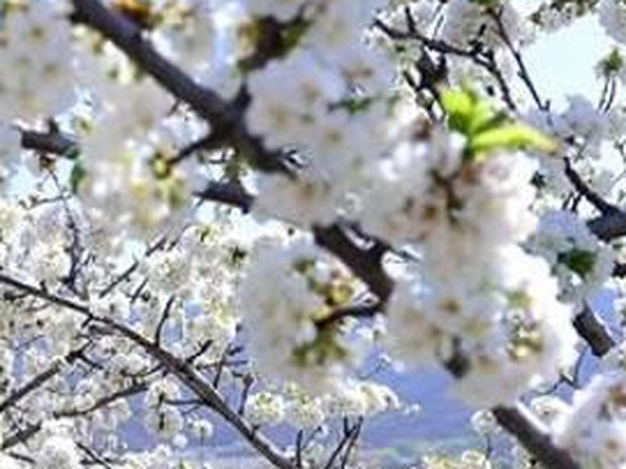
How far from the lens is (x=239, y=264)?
450 centimetres

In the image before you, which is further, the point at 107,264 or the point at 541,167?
the point at 107,264

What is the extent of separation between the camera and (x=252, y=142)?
1.62 metres

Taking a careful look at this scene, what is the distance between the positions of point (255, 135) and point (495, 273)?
1.13 feet

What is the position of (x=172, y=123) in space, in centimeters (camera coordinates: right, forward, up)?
(-19, 188, 15)

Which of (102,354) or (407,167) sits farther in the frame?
(102,354)

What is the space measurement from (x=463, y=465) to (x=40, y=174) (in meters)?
2.31

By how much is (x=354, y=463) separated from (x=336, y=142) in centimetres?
406

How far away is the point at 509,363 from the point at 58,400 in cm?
516

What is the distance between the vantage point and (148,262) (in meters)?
5.44

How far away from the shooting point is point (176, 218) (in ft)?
5.62

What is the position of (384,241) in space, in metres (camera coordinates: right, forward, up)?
(0.08, 1.71, -0.01)

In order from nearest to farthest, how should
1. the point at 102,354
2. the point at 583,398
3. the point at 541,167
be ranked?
1. the point at 583,398
2. the point at 541,167
3. the point at 102,354

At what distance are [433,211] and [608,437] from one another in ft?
1.39

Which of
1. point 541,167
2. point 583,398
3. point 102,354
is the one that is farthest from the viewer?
point 102,354

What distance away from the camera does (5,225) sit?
5.41 m

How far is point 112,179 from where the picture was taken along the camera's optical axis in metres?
1.60

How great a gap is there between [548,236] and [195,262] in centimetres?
258

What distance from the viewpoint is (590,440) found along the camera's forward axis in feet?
6.12

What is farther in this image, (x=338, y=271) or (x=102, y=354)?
(x=102, y=354)

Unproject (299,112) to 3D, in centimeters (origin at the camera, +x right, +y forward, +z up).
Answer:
(-2, 158, 14)

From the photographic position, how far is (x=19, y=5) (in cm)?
156

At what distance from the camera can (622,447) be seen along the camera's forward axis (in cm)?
183
